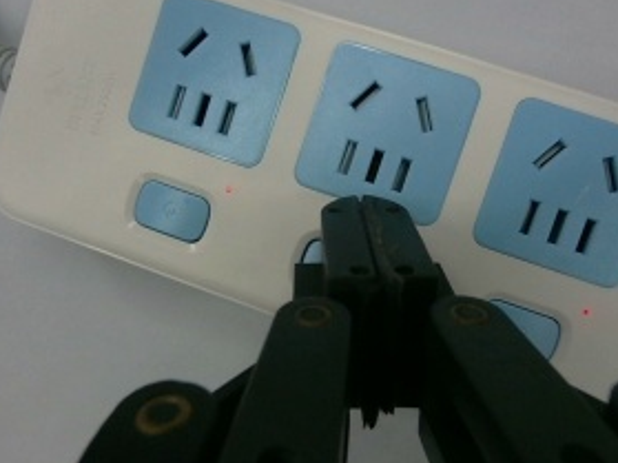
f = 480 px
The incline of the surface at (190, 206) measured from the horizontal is 1°.
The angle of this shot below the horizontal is 82°.
